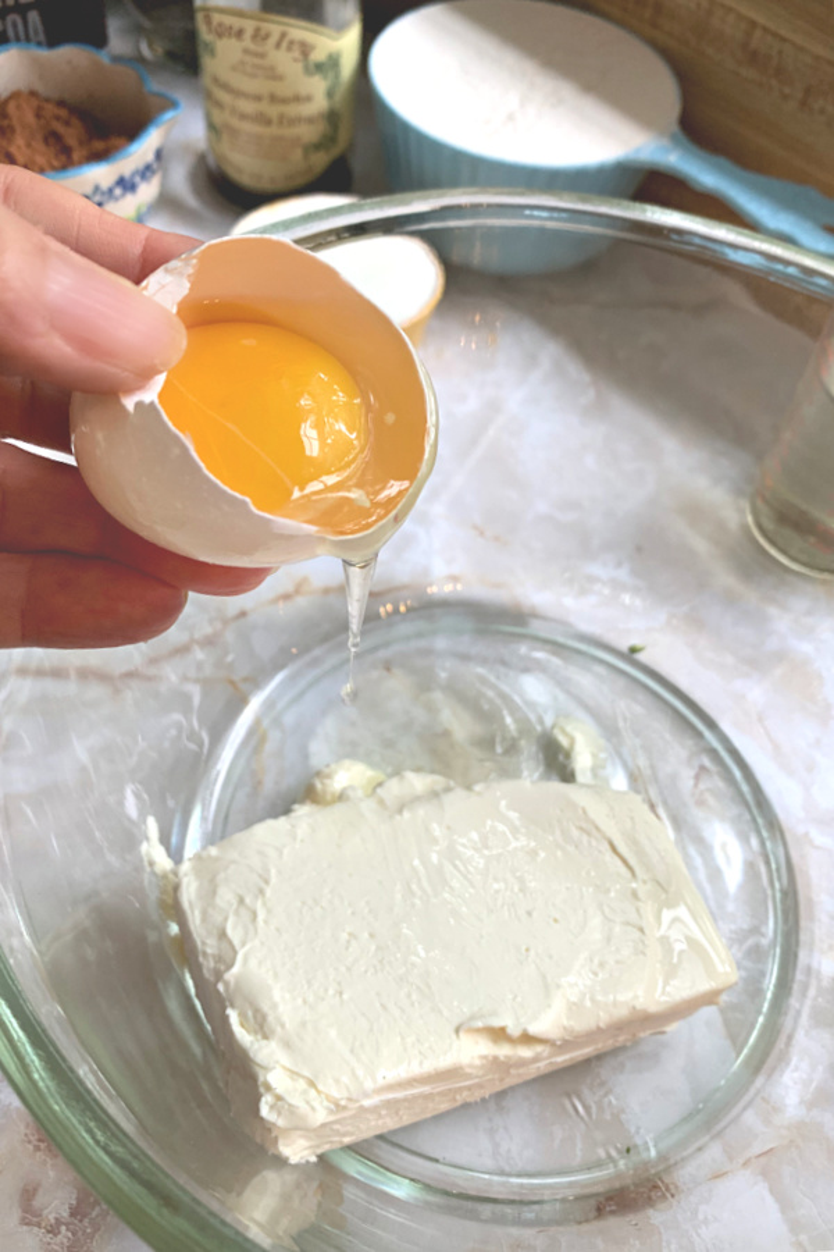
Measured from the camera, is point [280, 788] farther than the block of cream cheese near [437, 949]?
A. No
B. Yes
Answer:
B
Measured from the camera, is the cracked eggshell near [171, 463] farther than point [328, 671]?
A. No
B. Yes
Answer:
A
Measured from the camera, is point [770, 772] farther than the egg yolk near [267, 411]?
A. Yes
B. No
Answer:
A
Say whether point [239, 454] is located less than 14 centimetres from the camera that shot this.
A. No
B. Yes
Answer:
A
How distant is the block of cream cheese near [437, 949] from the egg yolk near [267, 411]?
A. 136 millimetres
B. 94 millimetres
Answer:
B
